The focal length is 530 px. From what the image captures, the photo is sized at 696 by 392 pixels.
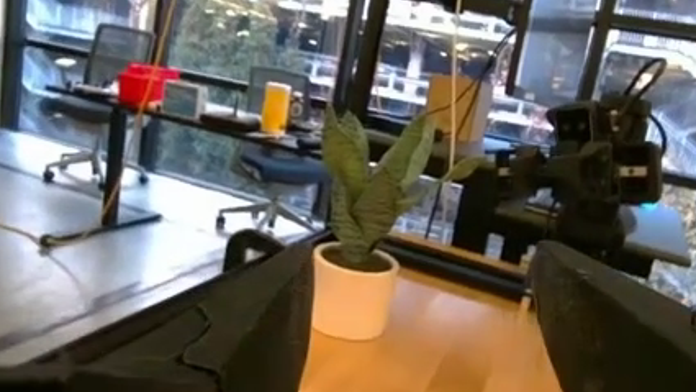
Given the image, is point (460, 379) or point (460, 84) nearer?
point (460, 379)

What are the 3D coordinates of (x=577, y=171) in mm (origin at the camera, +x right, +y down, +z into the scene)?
(243, -26, 551)

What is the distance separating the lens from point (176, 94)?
8.256 feet

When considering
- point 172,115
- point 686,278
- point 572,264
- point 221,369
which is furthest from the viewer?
point 686,278

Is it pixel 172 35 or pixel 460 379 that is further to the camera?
pixel 172 35

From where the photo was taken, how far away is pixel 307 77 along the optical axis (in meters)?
3.747

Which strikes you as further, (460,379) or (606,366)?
(460,379)

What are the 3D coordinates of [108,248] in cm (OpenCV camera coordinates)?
(-131.1, 28.6, 296.7)

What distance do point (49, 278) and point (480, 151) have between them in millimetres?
2207

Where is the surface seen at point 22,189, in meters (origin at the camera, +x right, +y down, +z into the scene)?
(-2.183, -0.047, 3.618)

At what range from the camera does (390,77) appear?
11.565 feet

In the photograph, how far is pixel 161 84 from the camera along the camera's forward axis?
8.460 ft

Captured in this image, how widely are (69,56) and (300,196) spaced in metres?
2.535

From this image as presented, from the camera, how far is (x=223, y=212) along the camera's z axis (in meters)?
3.739

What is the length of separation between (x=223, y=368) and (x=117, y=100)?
2829 millimetres

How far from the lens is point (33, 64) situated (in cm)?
465.2

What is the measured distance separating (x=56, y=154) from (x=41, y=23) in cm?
116.2

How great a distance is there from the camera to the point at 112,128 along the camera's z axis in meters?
2.957

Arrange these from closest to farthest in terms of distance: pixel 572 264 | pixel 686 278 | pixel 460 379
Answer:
pixel 572 264
pixel 460 379
pixel 686 278

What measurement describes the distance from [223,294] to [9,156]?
491.0 cm

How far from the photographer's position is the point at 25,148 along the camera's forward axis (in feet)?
14.957

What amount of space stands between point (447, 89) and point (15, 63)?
474.1 cm

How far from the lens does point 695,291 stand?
3.272 metres
